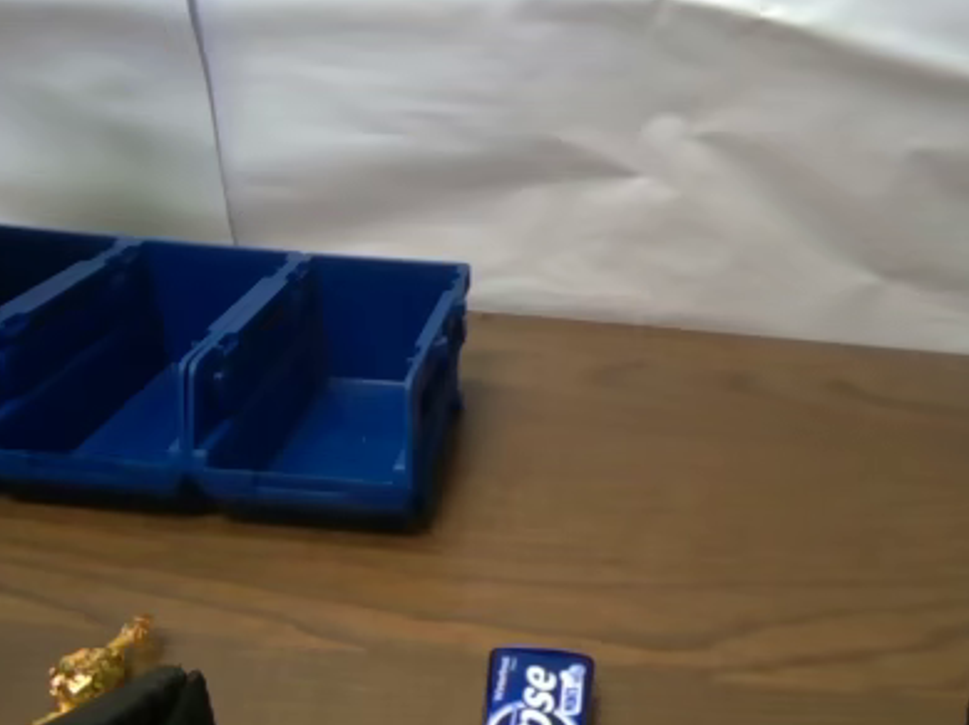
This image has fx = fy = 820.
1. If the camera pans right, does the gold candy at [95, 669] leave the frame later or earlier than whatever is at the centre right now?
Earlier
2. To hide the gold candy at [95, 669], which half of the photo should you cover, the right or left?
Left
